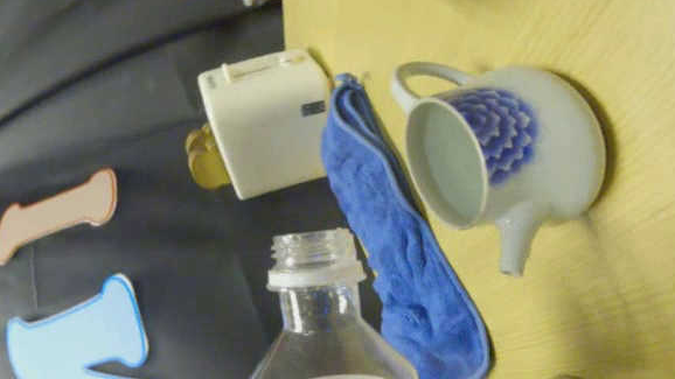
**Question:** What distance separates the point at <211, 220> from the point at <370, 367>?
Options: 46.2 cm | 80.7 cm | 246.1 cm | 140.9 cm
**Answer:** 46.2 cm

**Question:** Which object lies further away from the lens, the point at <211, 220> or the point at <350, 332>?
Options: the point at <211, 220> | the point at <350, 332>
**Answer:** the point at <211, 220>

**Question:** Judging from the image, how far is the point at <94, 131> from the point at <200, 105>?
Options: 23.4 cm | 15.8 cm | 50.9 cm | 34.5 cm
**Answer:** 15.8 cm

